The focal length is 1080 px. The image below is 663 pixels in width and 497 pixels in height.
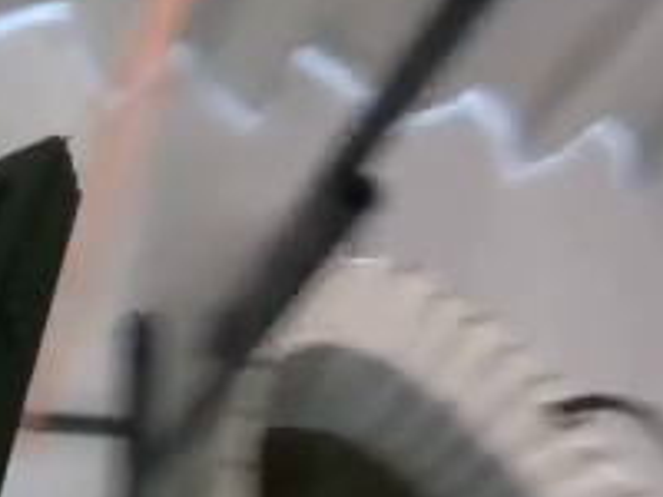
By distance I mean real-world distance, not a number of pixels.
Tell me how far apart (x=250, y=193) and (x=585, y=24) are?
46.8 centimetres

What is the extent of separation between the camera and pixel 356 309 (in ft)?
3.063

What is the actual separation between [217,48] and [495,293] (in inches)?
19.23

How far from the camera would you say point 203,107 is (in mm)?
1380

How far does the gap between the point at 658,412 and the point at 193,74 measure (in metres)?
0.772

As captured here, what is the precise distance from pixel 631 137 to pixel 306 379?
758 mm

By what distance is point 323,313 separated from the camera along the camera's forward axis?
3.087ft

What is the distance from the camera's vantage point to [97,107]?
134.0cm

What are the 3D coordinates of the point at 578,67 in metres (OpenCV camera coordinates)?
(0.323, -0.235, 1.376)

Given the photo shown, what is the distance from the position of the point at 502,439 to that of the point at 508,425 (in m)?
0.027

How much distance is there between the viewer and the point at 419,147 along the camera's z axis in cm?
147.6

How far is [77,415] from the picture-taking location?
1.188 metres

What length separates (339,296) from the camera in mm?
915

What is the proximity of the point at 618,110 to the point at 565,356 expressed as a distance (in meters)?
0.352

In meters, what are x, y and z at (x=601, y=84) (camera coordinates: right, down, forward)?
(0.357, -0.216, 1.390)

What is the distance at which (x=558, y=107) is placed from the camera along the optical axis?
4.737ft

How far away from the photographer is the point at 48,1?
1.324 meters

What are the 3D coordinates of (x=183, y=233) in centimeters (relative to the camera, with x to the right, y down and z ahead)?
(-17.7, -1.8, 131.1)
